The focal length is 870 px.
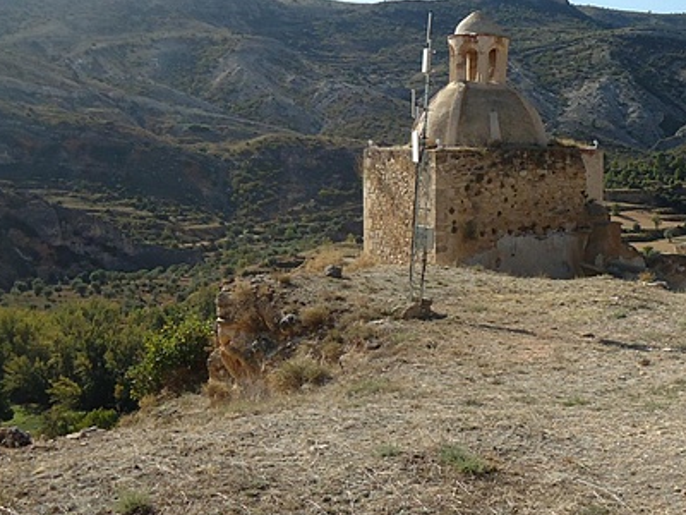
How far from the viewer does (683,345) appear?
7.59 metres

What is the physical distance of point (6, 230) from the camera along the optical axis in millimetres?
48250

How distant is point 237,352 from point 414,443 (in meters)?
4.16

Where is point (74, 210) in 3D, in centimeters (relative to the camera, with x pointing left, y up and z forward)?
(1423, 255, 4941)

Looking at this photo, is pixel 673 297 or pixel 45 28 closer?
pixel 673 297

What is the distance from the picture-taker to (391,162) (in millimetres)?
12835

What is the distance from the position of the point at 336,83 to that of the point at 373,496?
2769 inches

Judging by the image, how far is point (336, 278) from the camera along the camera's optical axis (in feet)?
33.5

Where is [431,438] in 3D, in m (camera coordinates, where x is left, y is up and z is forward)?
(-0.56, -1.13, 5.38)

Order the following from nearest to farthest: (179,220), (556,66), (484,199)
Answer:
(484,199) < (179,220) < (556,66)

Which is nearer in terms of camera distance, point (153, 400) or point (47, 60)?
point (153, 400)

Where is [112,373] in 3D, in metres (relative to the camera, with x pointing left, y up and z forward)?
(7.59, -3.88, 30.52)

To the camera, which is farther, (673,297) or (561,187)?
(561,187)

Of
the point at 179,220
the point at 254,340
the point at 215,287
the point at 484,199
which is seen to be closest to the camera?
the point at 254,340

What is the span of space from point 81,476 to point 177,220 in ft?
151

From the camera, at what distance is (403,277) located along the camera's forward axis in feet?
34.5

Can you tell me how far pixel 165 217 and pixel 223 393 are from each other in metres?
43.2

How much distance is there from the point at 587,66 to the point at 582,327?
58.0 m

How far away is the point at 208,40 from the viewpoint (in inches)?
3219

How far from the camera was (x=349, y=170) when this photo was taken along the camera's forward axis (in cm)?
5446

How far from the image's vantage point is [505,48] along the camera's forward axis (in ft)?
43.7

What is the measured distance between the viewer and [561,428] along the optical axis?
5.58 metres

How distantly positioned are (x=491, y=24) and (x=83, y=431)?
356 inches
